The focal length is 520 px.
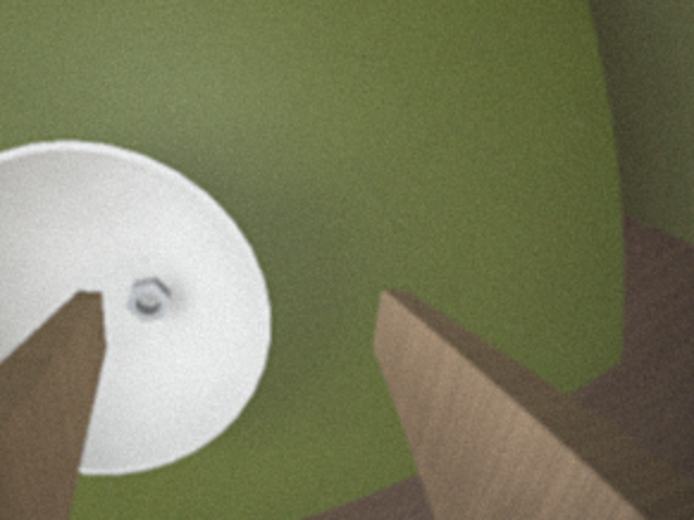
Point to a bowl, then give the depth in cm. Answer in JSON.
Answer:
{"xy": [106, 242], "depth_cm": 23.1}

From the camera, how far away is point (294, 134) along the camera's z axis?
0.244 meters

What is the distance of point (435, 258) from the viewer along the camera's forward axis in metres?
0.293

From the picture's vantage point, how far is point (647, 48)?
1.447ft

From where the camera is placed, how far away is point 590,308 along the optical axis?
35.1cm

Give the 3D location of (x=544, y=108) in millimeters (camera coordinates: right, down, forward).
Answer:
(118, -82, 283)

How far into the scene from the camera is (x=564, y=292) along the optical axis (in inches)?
13.23

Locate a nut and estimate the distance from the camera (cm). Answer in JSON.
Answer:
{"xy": [149, 308], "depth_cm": 24.5}

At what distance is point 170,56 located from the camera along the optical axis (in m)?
0.213

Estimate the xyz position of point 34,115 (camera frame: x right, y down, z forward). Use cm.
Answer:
(-14.1, -6.6, 20.2)

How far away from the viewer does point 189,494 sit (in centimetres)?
30.9

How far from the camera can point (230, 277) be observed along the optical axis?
23.1 cm
